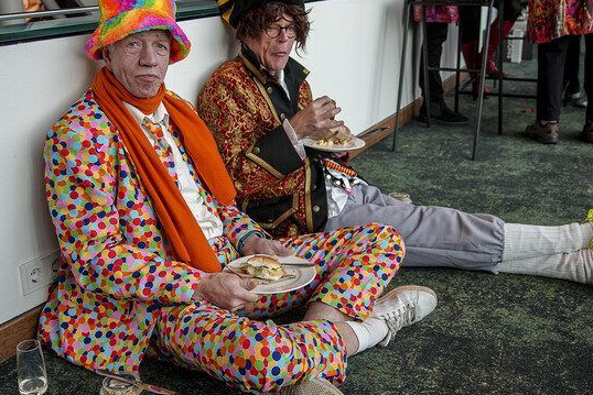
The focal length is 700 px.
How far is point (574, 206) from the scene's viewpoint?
295 cm

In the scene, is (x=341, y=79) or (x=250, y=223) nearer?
(x=250, y=223)

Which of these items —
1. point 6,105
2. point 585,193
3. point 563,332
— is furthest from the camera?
point 585,193

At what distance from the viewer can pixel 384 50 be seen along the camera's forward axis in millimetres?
3848

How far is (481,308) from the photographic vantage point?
2.13 m

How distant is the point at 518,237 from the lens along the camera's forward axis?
89.6 inches

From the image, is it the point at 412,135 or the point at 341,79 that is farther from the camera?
the point at 412,135

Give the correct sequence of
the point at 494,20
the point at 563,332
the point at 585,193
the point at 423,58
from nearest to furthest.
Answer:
the point at 563,332, the point at 585,193, the point at 423,58, the point at 494,20

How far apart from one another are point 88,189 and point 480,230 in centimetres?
126

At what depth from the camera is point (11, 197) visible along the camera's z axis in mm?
1745

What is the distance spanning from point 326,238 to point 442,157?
174 cm

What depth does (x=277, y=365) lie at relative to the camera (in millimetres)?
1521

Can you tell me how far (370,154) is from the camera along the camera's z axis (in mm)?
3699

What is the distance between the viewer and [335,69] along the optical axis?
3300 millimetres

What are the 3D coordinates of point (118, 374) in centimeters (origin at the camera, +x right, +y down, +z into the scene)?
(-44, 44, 175)

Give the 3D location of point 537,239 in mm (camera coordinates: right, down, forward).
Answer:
(778, 135, 2272)

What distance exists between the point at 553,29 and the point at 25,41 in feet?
8.93

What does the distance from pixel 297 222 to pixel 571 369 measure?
90 centimetres

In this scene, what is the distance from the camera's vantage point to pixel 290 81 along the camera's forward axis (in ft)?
7.56

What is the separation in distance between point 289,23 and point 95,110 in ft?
2.27

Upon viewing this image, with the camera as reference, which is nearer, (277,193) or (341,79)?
(277,193)

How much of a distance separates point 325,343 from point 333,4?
197 cm

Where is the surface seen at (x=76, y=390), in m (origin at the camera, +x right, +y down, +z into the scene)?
(-0.54, 0.47, 1.73)
